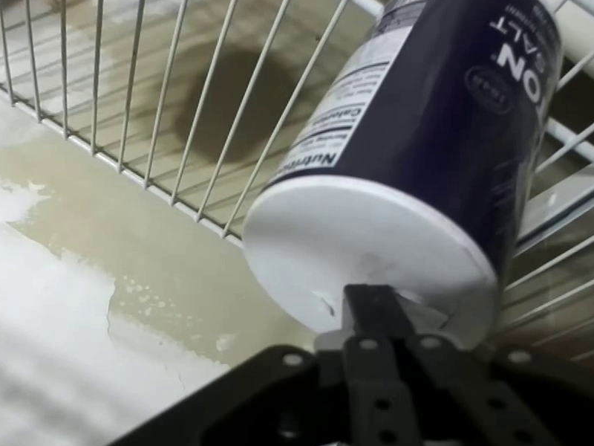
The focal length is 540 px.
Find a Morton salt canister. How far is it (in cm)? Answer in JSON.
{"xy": [389, 203], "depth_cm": 14.3}
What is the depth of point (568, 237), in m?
0.305
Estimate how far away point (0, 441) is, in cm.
37.1
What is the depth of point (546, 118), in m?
0.201
